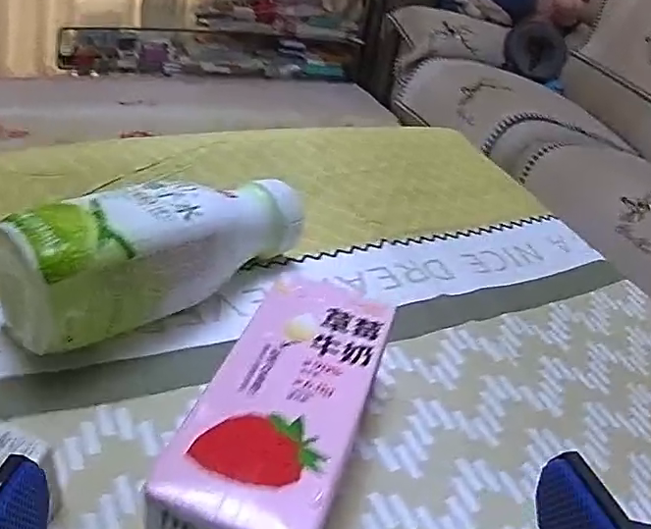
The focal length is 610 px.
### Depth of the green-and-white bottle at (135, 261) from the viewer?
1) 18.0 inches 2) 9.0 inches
2

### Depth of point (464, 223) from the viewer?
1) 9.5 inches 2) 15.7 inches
2

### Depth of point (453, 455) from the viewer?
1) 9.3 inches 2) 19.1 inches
1

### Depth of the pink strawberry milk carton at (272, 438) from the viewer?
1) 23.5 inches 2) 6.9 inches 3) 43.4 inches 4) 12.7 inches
2

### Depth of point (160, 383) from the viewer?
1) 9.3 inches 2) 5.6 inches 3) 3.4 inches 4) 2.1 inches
1

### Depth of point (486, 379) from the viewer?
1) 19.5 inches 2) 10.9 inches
2

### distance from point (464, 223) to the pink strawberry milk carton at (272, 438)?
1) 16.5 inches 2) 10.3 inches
2

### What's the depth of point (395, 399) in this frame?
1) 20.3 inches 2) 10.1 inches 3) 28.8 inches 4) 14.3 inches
2

